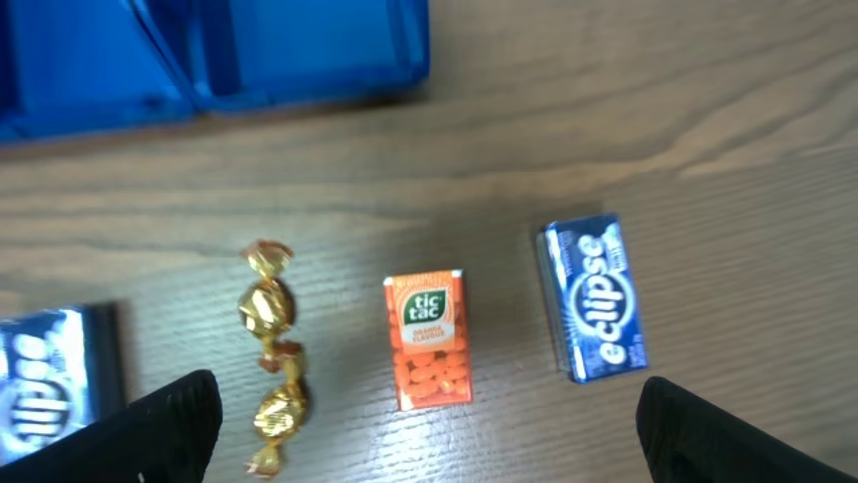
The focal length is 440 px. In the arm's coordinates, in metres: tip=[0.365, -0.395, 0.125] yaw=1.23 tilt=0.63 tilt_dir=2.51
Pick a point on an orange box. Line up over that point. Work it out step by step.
Orange box: pixel (429, 340)
Spot straight below the gripper: (384, 344)
Offset right in the image: about 0.021 m
Offset up in the image: about 0.003 m
Image right, in the arm's axes = (cos(yaw), sin(yaw)) = (cos(1.23), sin(1.23)) = (0.334, 0.942)
Image up, in the arm's axes = (-sin(yaw), cos(yaw)) = (-0.942, 0.334)
Move = offset right * image right + offset up * image up = 0.021 * (0.334, 0.942) + 0.003 * (-0.942, 0.334) = (0.004, 0.021) m
Goal = tip + move = (0.365, -0.395) + (0.004, 0.021) = (0.369, -0.374) m
Distance to move = sqrt(0.004^2 + 0.021^2) = 0.021 m
Lined up to begin with (within 0.02 m)? 0.021 >= 0.02, so no
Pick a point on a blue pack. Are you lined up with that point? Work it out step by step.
Blue pack: pixel (594, 318)
Spot straight below the gripper: (384, 344)
Offset right in the image: about 0.100 m
Offset up in the image: about 0.015 m
Image right, in the arm's axes = (cos(yaw), sin(yaw)) = (cos(1.23), sin(1.23)) = (0.334, 0.942)
Image up, in the arm's axes = (-sin(yaw), cos(yaw)) = (-0.942, 0.334)
Move = offset right * image right + offset up * image up = 0.100 * (0.334, 0.942) + 0.015 * (-0.942, 0.334) = (0.019, 0.099) m
Goal = tip + move = (0.365, -0.395) + (0.019, 0.099) = (0.384, -0.296) m
Distance to move = sqrt(0.019^2 + 0.099^2) = 0.101 m
Lined up (within 0.02 m)? 0.101 >= 0.02, so no
